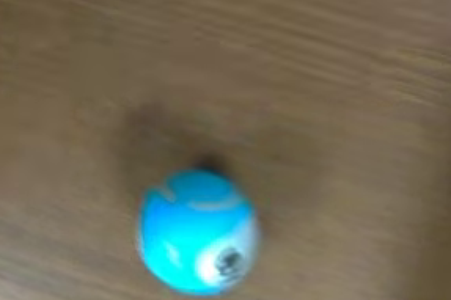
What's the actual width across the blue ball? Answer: about 5.9 cm
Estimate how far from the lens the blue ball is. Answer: about 23.5 cm
